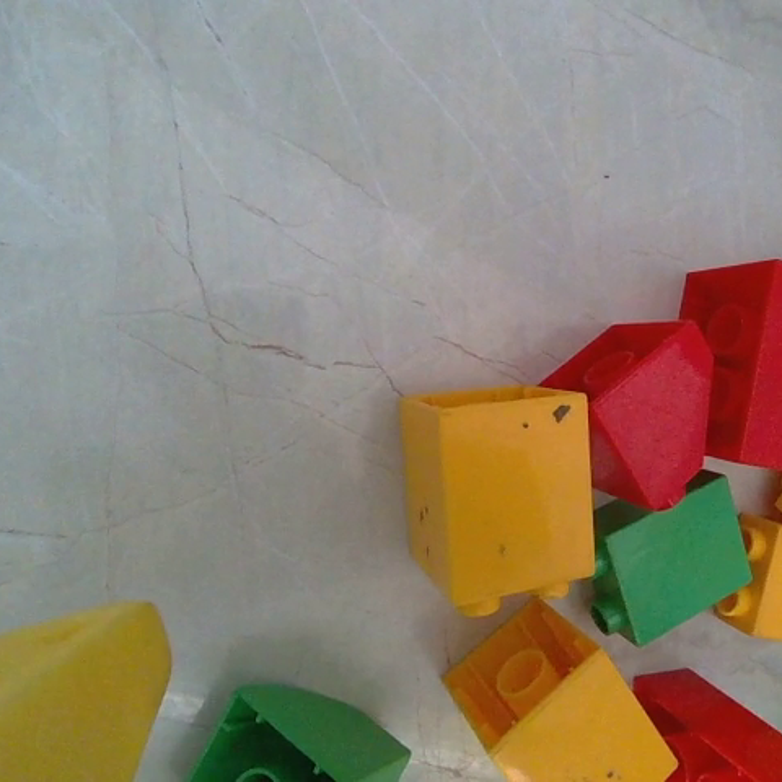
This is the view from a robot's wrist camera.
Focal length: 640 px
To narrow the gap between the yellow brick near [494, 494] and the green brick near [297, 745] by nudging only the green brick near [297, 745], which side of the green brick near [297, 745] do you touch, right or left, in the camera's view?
Left

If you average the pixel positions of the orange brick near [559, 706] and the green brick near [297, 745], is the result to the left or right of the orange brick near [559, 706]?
Left

